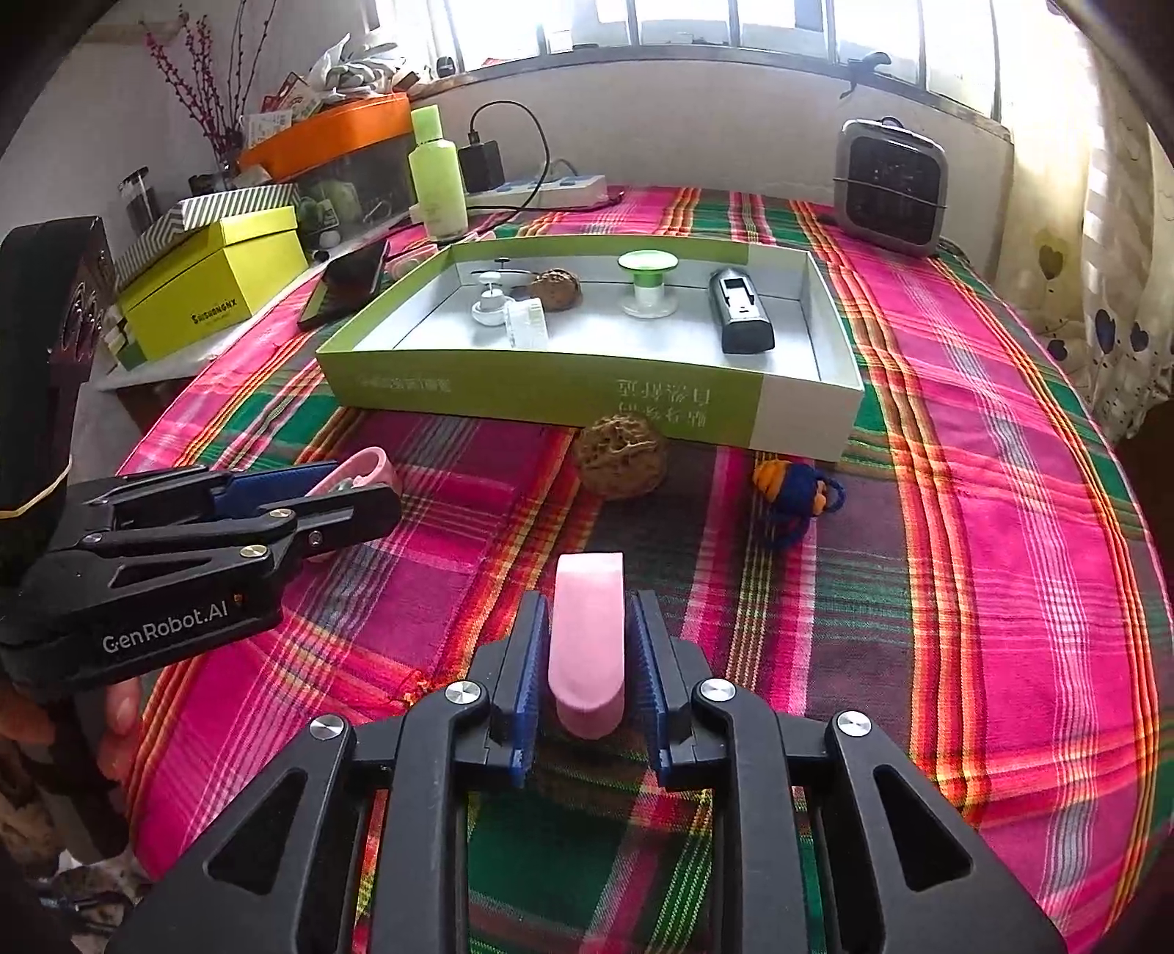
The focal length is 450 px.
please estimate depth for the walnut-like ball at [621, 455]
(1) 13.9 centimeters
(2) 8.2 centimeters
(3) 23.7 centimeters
(1)
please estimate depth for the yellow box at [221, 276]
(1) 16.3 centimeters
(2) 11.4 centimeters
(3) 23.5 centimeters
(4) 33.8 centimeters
(4)
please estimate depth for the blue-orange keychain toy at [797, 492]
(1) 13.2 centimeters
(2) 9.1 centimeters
(1)
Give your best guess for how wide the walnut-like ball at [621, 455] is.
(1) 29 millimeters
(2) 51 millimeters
(1)
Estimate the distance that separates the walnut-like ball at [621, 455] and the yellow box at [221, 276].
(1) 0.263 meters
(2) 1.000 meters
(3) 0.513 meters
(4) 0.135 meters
(3)
